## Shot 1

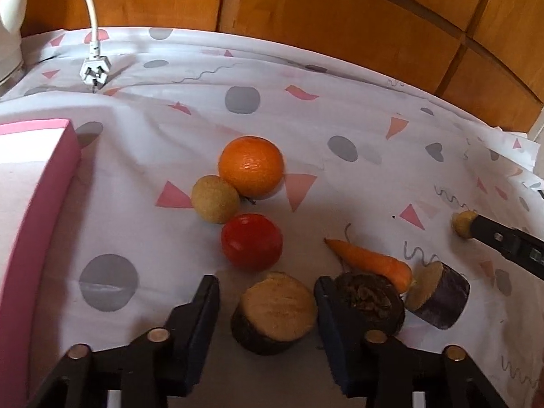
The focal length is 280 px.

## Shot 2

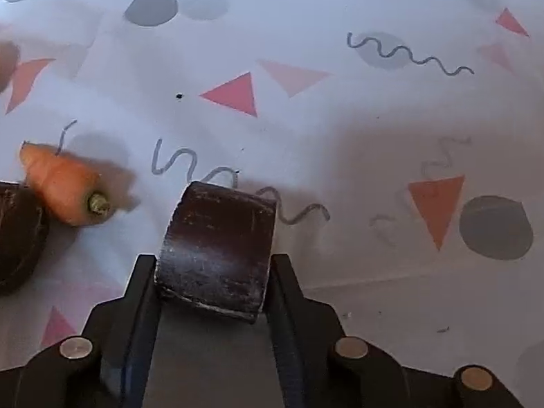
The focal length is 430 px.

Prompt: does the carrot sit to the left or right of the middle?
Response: left

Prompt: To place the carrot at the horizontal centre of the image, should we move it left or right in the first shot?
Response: left

